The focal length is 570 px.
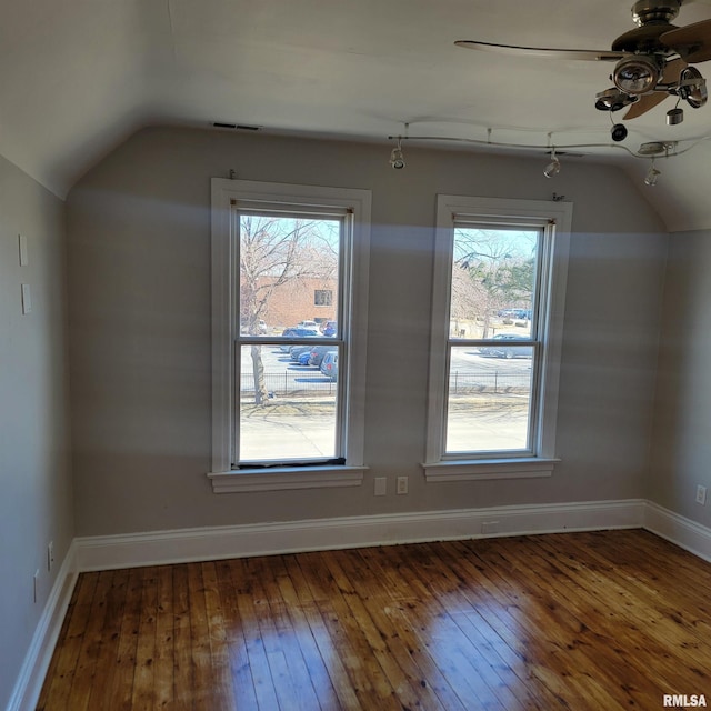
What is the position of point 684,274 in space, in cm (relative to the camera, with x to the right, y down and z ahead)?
(222, -54, 384)

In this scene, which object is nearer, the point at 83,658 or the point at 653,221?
the point at 83,658

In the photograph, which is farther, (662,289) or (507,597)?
(662,289)

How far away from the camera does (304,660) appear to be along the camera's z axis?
8.24 ft

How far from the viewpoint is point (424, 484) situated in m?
3.75

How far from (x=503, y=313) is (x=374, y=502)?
1515 millimetres

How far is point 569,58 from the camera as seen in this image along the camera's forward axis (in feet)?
5.32

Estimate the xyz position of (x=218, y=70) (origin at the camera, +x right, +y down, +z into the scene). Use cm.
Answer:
(-55, -114, 228)

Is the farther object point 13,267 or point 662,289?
point 662,289

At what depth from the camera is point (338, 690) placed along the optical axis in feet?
7.63

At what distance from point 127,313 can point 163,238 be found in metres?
0.47

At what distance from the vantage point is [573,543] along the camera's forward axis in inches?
151

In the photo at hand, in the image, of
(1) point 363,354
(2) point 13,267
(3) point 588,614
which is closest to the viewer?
(2) point 13,267

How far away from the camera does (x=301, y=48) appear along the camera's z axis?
2.05 m

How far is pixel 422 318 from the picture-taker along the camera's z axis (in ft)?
11.9

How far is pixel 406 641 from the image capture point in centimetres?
267

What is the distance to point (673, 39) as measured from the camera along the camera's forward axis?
57.2 inches

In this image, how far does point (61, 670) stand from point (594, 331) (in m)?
3.57

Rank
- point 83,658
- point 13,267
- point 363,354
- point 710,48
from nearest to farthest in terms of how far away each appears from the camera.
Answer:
point 710,48 → point 13,267 → point 83,658 → point 363,354

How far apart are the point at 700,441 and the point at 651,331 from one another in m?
0.80

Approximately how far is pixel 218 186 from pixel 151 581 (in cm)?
223

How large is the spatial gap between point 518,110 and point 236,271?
68.2 inches

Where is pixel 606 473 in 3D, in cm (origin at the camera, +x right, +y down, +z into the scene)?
(179, 84, 407)
